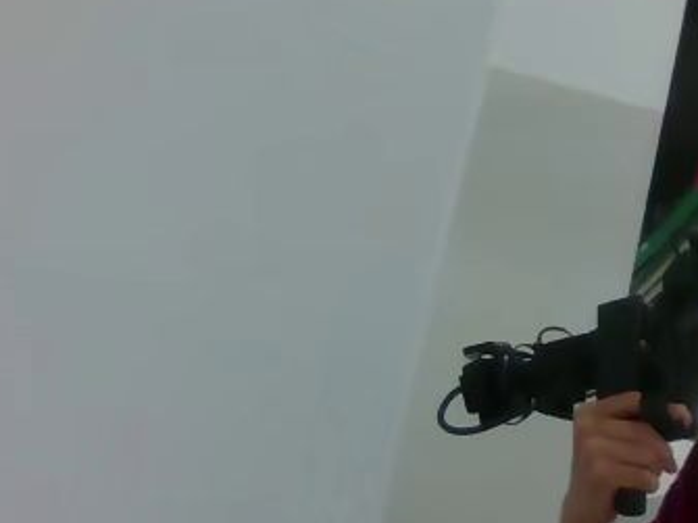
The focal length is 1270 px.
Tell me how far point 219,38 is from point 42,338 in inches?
9.75

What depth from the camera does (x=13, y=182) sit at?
33.50 inches

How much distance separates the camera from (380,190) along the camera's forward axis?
0.892 meters

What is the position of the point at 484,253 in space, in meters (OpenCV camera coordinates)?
(0.216, -0.014, 2.021)

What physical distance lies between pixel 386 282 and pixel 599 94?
135.2 cm

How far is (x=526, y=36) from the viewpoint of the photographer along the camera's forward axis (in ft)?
7.039

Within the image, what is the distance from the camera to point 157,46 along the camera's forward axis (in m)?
0.899

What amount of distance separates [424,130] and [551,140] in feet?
3.998

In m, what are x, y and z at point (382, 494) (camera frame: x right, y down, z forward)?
(0.022, 0.153, 0.823)

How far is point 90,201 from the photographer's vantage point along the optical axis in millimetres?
855

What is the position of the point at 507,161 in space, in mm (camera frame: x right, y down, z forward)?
(259, -164, 2072)

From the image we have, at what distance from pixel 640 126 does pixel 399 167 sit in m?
1.313

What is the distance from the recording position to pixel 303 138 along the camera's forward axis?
0.894m

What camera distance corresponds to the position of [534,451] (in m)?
1.968

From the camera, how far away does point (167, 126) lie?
881 mm

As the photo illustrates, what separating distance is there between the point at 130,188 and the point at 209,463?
194mm

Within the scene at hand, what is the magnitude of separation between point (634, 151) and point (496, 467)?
1.911ft

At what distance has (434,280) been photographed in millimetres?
880
